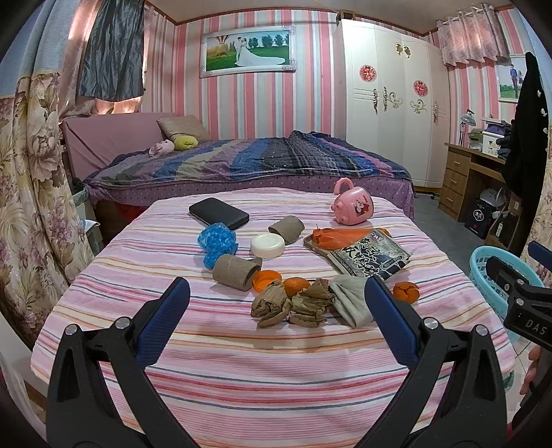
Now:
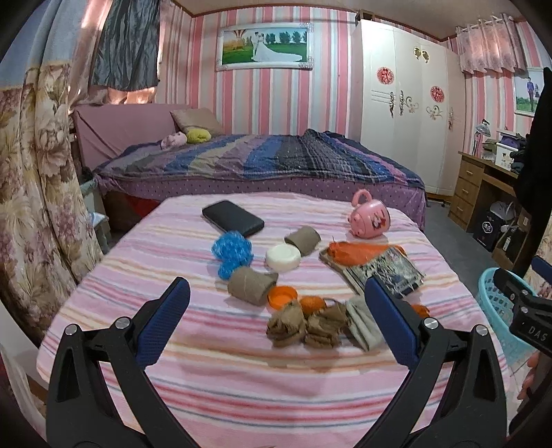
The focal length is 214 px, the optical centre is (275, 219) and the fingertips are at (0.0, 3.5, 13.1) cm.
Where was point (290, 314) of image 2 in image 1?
[272, 293]
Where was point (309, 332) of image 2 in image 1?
[293, 311]
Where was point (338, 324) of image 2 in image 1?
[323, 302]
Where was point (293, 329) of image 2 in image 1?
[276, 308]
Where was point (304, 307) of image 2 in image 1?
[288, 288]
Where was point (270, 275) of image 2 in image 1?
[254, 260]
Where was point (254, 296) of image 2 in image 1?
[238, 281]
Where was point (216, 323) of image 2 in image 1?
[202, 309]
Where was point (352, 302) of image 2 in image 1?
[337, 282]
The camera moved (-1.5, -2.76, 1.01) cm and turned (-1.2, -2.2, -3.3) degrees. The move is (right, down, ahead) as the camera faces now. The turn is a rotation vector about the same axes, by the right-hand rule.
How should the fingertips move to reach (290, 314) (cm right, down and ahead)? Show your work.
Match in image 1: (272, 293)
Lens distortion: too large to triangulate
Depth by eye ≈ 21.4 cm
Right of the camera ≈ 1.6 cm
Down from the camera ≈ 10.3 cm
From the fingertips = (right, down, depth) - fingertips = (1.6, 10.3, 21.4) - (0.0, 3.5, 13.1) = (1.6, 6.8, 8.3) cm
Is that point where the fingertips would close? no
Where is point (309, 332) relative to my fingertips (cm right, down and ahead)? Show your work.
Match in image 1: (293, 311)
Lens distortion: too large to triangulate
Depth by eye ≈ 21.4 cm
Right of the camera ≈ 3.8 cm
Down from the camera ≈ 12.7 cm
From the fingertips = (right, down, depth) - fingertips = (3.8, 12.7, 21.4) - (0.0, 3.5, 13.1) = (3.8, 9.2, 8.3) cm
Is that point where the fingertips would close? no
